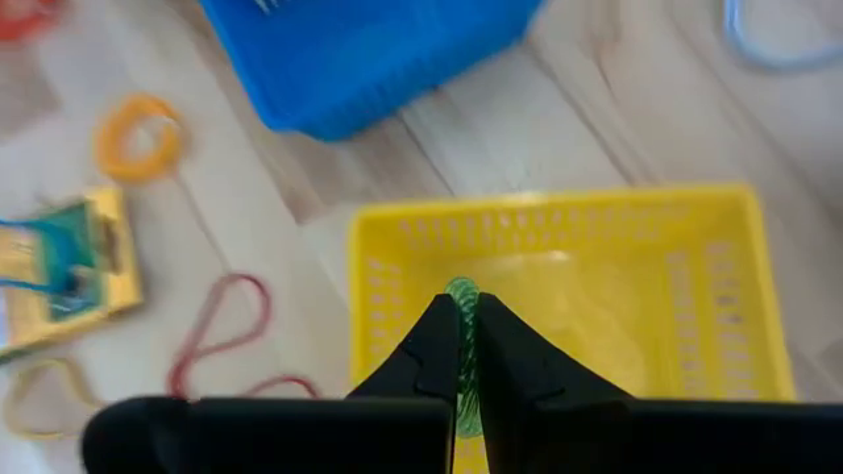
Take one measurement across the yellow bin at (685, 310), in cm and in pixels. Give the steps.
Real span ≈ 15.2 cm
Opposite edges: (349, 292), (775, 292)
Apparent span = 775 - 349 = 426 px
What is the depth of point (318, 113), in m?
0.182
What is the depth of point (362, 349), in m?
0.160
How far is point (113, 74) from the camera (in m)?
0.256
